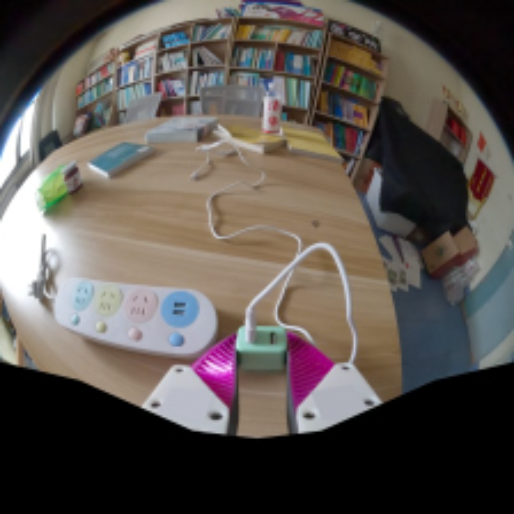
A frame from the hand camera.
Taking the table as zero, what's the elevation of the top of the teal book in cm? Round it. 2 cm
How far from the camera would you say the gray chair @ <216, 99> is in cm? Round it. 109 cm
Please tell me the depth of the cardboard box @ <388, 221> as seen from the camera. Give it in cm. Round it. 141 cm
